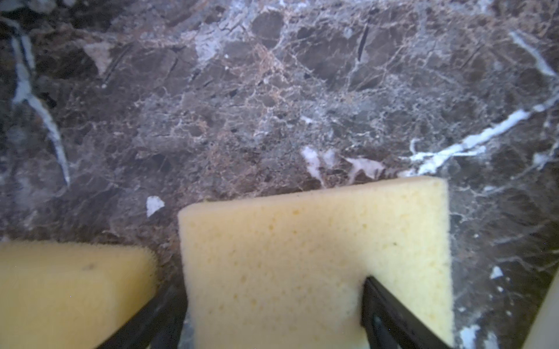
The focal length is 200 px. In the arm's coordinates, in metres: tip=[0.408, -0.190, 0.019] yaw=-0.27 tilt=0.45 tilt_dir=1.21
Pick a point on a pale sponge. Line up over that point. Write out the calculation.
Pale sponge: pixel (314, 248)
Spot straight below the gripper: (273, 284)
Gap right in the image ~ 0.016 m
Gap up in the image ~ 0.022 m
Image right, in the arm's axes = (cos(yaw), sin(yaw)) = (cos(-0.27), sin(-0.27)) = (0.964, -0.267)
Image up, in the arm's axes = (-sin(yaw), cos(yaw)) = (0.267, 0.964)
Move = gap right * image right + gap up * image up = 0.016 * (0.964, -0.267) + 0.022 * (0.267, 0.964) = (0.021, 0.017) m
New position = tip + move = (0.408, -0.190) + (0.021, 0.017) = (0.429, -0.173) m
Distance to move = sqrt(0.021**2 + 0.017**2) = 0.027 m
Lined up already (within 0.02 m)? 0.027 >= 0.02, so no
